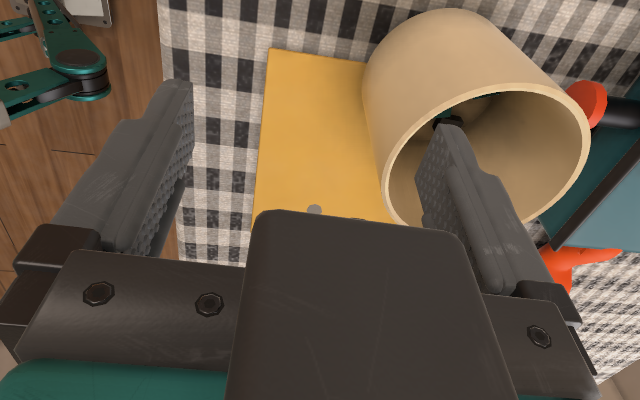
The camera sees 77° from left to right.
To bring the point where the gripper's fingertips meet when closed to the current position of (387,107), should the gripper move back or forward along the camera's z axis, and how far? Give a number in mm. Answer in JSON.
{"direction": "forward", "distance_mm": 69}

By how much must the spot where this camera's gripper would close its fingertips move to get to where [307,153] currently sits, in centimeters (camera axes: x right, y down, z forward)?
(-0.8, -1.3, 17.8)

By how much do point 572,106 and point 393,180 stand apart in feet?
0.36

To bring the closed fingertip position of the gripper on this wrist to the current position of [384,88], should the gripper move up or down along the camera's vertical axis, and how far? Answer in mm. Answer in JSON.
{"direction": "up", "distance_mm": 40}

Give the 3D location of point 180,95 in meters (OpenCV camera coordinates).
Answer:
(-0.046, -0.035, 0.133)

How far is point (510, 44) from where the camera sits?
0.22 meters

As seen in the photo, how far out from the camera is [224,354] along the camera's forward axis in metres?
0.06

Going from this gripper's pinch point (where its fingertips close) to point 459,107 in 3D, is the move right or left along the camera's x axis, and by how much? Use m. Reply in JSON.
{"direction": "right", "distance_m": 0.110}

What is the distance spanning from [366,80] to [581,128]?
0.13 m

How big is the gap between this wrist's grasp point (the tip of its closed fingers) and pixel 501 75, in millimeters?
97

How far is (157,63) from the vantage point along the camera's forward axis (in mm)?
1015

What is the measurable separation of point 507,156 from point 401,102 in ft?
0.35

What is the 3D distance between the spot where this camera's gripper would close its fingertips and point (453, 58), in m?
0.10

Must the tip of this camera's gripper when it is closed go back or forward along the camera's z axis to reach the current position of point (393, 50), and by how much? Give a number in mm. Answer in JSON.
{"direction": "forward", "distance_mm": 93}

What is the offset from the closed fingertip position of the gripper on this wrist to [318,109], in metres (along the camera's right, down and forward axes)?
(0.001, -0.043, 0.149)

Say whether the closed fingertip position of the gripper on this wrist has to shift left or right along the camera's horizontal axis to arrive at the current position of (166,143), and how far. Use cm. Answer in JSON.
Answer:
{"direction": "left", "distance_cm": 4.1}

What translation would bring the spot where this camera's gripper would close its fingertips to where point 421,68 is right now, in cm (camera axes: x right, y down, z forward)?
(5.7, -4.5, 5.9)

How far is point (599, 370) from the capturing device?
2.233ft

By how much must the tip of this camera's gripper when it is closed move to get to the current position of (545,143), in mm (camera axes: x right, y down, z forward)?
(139, -9, 87)

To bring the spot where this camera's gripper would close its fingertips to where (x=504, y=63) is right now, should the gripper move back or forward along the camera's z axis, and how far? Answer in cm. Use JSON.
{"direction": "forward", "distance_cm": 4.0}
